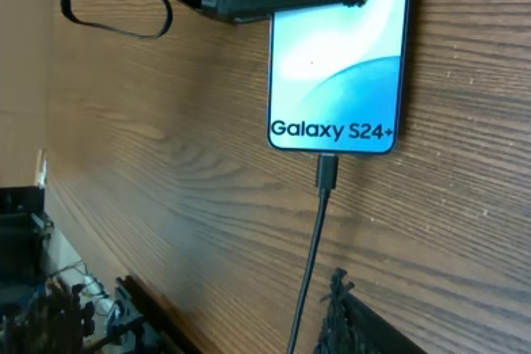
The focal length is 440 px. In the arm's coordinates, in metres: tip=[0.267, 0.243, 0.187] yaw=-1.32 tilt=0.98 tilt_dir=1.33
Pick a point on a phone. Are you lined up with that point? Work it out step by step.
Phone: pixel (337, 44)
Spot straight below the gripper: (528, 219)
Offset right in the picture ≈ -0.080 m
Offset up in the picture ≈ 0.093 m
Picture right, in the arm's axes = (cos(yaw), sin(yaw)) = (cos(-1.32), sin(-1.32)) = (0.248, -0.969)
Picture up, in the arm's axes = (-sin(yaw), cos(yaw)) = (0.969, 0.248)
Move = offset right * picture right + offset up * picture up = -0.080 * (0.248, -0.969) + 0.093 * (0.969, 0.248) = (0.070, 0.101) m
Target = tip + move = (0.267, 0.243) + (0.070, 0.101) = (0.337, 0.344) m
Length of the move = sqrt(0.070^2 + 0.101^2) = 0.123 m
Lined up (within 0.02 m)? 0.123 >= 0.02, so no
